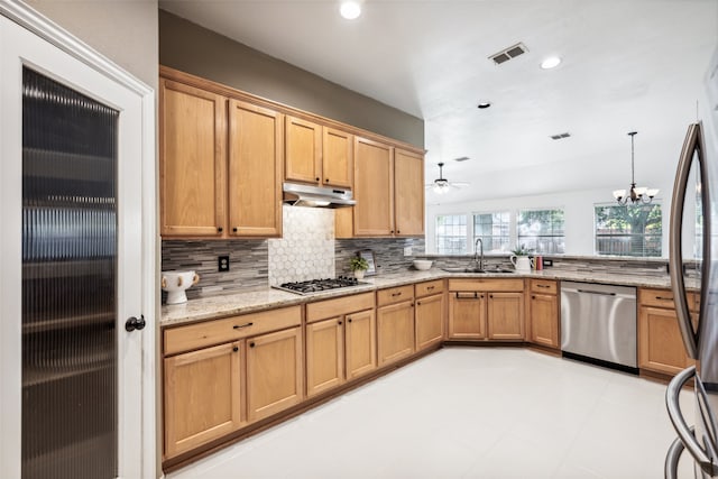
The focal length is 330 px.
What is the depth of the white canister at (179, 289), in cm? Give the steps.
Endpoints: (160, 280), (199, 280)
Physical size ≈ 25.2 cm
Size in the image = 199 − 160 = 39 px
Distance = focal length × physical size / size in the image = 330 × 25.2 / 39 = 213.2 cm
